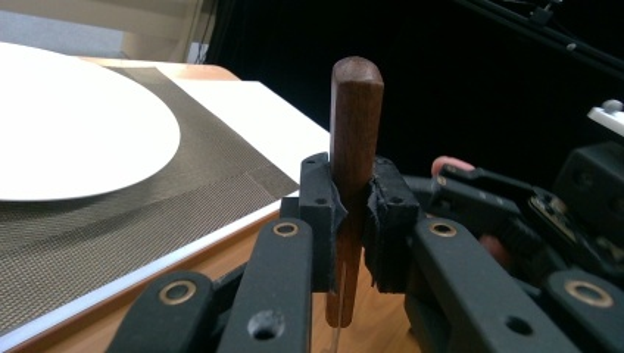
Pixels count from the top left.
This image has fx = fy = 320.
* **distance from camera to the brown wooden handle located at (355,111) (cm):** 8.5
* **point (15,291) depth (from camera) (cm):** 17.6
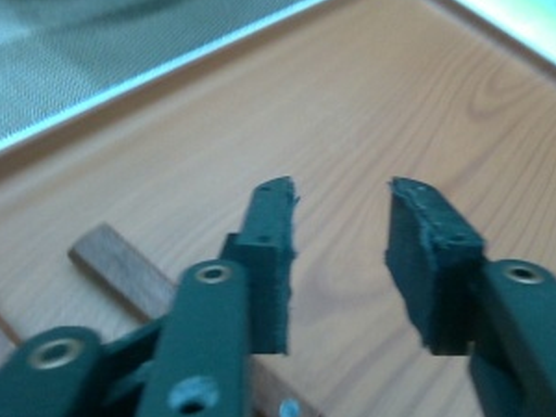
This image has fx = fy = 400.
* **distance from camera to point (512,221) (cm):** 20.4
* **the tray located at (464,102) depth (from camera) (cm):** 25.2
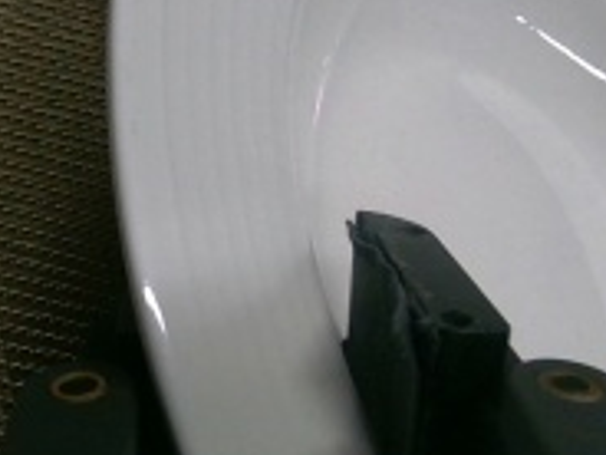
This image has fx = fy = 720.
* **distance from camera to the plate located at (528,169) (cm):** 18.0
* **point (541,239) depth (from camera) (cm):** 17.7
